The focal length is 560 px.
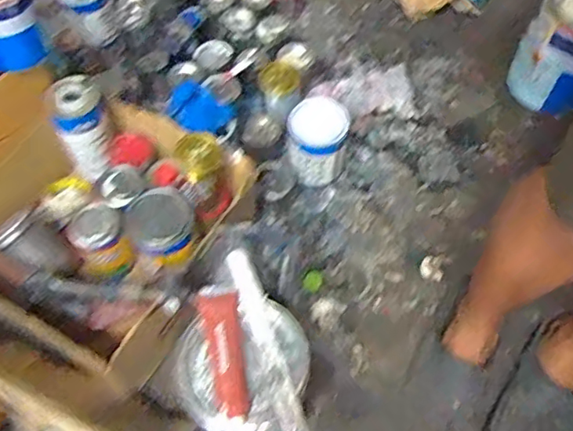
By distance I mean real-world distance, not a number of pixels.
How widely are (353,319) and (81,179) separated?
0.542m

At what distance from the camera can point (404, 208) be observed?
3.372 feet

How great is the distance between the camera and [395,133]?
111.4cm

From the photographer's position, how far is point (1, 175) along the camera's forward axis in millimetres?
871

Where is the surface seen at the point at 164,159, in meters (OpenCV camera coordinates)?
(-0.209, -0.095, 0.949)

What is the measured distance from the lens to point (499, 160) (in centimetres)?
107.4

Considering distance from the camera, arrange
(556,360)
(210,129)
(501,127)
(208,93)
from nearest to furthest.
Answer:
(556,360), (210,129), (208,93), (501,127)

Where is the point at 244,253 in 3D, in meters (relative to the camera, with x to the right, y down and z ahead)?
(-0.056, 0.050, 0.740)

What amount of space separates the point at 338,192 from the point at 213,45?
0.399 meters

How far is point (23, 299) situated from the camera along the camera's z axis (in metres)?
0.857

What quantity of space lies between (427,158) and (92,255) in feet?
2.102

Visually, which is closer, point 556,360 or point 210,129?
point 556,360

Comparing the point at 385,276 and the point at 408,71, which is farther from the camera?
the point at 408,71

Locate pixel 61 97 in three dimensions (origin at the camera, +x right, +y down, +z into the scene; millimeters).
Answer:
(-357, -186, 879)

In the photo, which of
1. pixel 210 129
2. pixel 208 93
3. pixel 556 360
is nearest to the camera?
pixel 556 360

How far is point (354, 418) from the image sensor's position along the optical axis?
0.850 meters

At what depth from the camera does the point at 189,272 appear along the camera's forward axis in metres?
0.752

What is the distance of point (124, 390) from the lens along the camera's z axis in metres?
0.815

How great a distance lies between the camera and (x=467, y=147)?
3.591 ft

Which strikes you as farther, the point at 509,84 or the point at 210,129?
the point at 509,84

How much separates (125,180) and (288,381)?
0.434 m

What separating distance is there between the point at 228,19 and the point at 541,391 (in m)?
0.899

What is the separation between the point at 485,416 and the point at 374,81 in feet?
2.202
